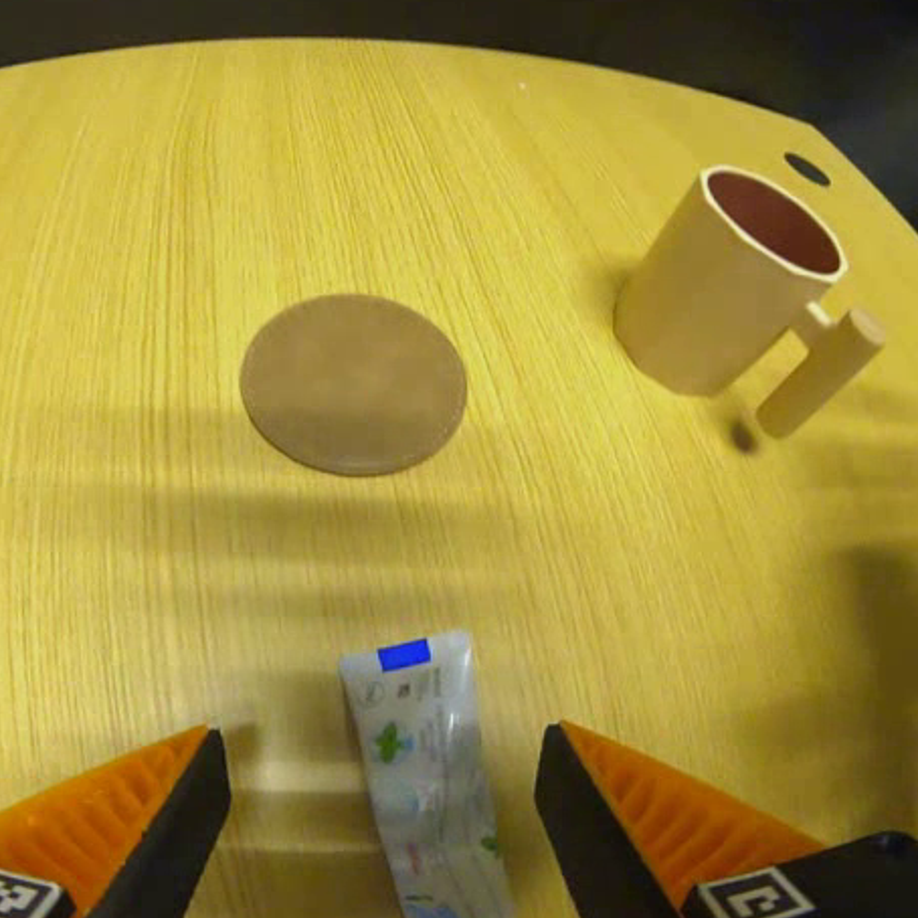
<question>Depth of the coaster at (354, 385) from the viewer? [centimeters] Digits only.</question>
<answer>24</answer>
<question>Compute the depth of the toothpaste at (431, 825) in camera coordinates. [centimeters] Digits only.</question>
<answer>17</answer>
<question>Is the width of the coaster at (354, 385) above 7cm? Answer yes or no.</question>
<answer>yes</answer>
